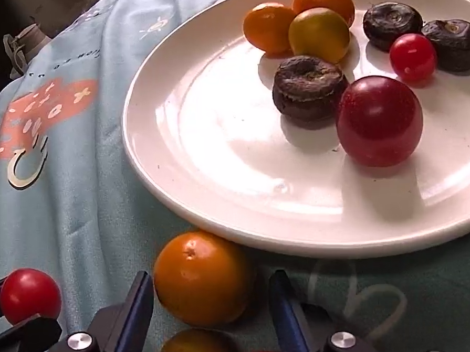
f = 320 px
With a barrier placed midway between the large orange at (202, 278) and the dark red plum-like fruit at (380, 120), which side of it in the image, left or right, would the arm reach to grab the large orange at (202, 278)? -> Left
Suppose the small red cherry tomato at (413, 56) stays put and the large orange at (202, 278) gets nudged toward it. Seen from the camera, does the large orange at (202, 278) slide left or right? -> Right
